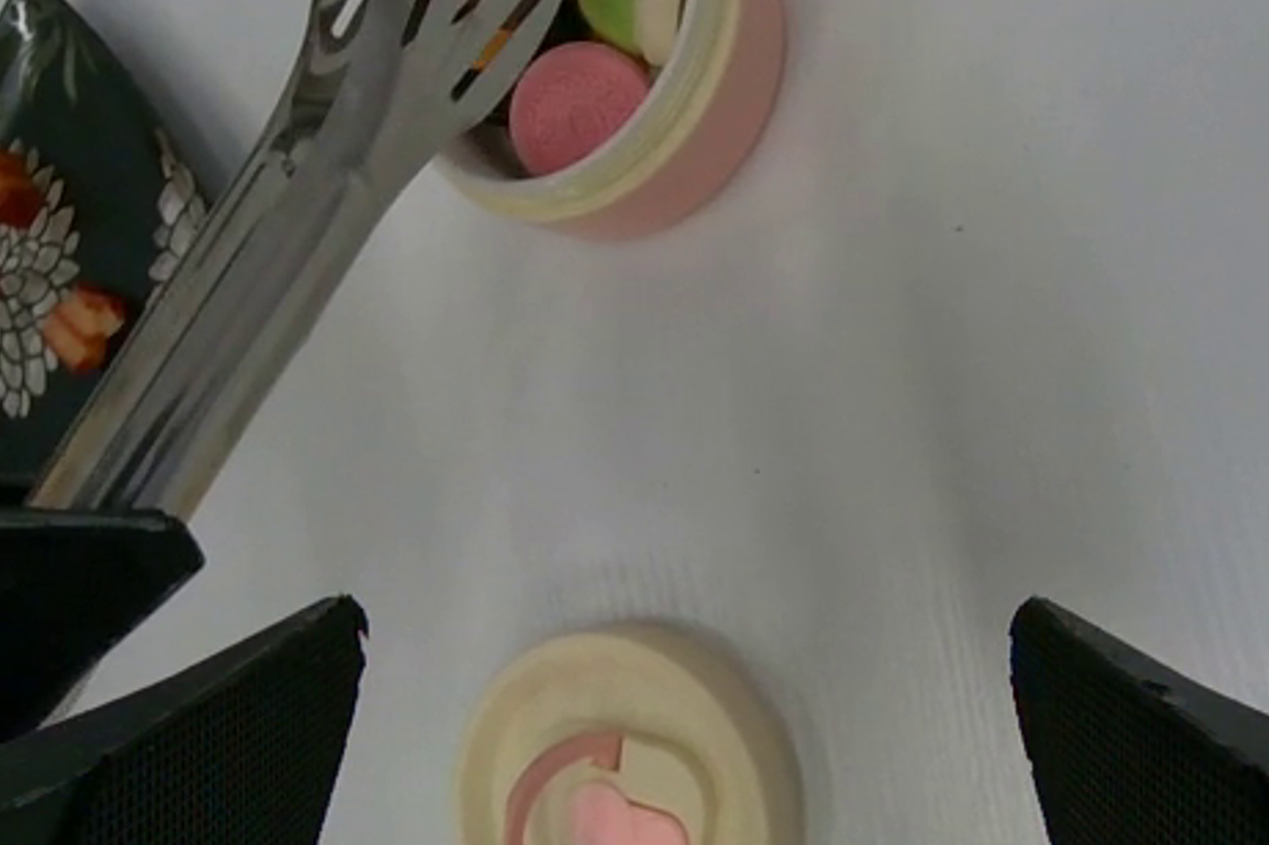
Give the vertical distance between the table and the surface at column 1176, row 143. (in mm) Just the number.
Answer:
0
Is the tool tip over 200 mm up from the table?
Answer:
No.
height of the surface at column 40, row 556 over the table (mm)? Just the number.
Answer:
183
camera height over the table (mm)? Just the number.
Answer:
299
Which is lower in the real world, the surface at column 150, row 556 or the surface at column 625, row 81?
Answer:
surface at column 625, row 81
